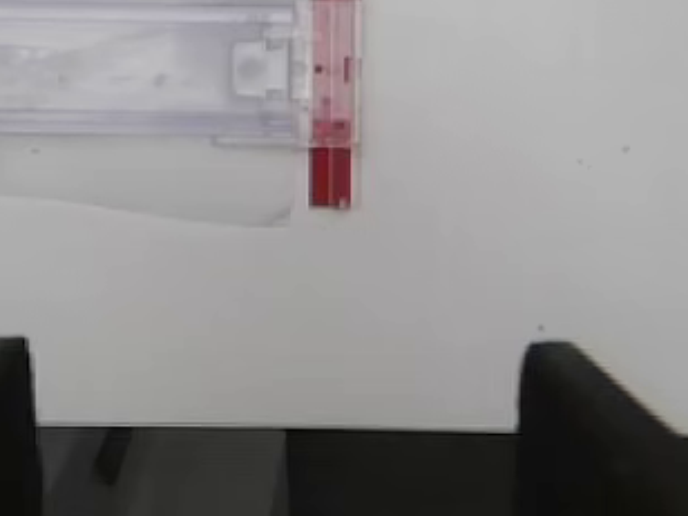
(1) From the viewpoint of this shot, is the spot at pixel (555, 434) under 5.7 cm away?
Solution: No.
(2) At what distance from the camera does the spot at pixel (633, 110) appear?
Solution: 27.4 cm.
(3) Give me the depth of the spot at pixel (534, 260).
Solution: It's 28.0 cm away.
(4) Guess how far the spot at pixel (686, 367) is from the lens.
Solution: I'd estimate 28.7 cm.
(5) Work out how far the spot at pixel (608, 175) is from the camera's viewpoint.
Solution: Somewhere near 27.7 cm.
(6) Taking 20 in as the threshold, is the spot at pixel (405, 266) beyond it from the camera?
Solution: No.
